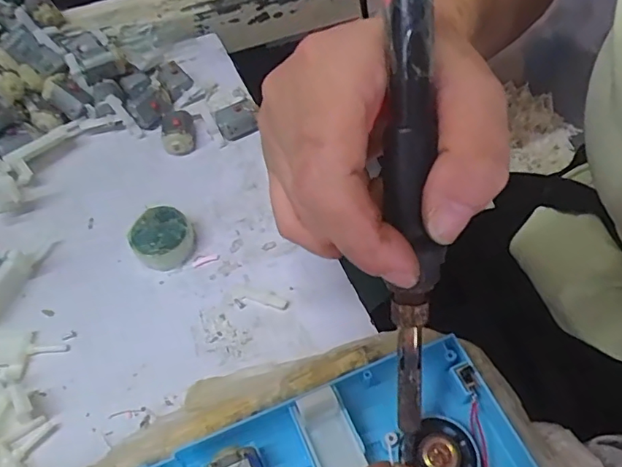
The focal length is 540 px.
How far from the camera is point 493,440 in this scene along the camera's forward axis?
0.21 metres

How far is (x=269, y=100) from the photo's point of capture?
186mm

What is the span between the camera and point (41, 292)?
0.29 m

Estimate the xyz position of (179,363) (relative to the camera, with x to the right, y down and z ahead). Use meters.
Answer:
(-0.064, 0.064, 0.263)

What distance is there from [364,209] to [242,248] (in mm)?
155

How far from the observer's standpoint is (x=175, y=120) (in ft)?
1.10

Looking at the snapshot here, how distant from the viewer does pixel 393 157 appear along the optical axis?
0.17m

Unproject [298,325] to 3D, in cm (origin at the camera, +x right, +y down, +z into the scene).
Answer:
(-0.7, 4.7, 27.3)

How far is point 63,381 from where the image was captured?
0.26m

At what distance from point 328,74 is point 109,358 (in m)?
0.18

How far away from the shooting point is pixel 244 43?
449mm

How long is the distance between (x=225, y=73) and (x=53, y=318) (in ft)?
0.66

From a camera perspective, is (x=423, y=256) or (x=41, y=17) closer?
(x=423, y=256)

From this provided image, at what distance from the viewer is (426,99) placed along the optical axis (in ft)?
0.55

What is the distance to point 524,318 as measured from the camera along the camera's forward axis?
335 mm

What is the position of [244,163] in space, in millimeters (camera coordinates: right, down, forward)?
(-41, -44, 336)

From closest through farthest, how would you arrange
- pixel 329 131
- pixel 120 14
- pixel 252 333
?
1. pixel 329 131
2. pixel 252 333
3. pixel 120 14

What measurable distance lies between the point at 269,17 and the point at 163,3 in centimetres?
8.4

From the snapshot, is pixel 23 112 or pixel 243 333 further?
pixel 23 112

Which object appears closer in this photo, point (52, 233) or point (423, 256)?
point (423, 256)

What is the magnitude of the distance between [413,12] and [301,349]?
0.17 meters

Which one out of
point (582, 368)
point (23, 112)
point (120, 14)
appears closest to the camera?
point (582, 368)

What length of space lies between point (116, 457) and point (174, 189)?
0.549 feet
